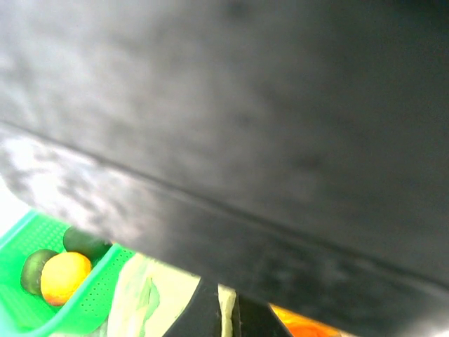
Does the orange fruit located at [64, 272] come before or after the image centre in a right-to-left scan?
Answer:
after
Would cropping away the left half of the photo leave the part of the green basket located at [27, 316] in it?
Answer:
no
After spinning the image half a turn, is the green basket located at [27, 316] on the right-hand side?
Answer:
yes
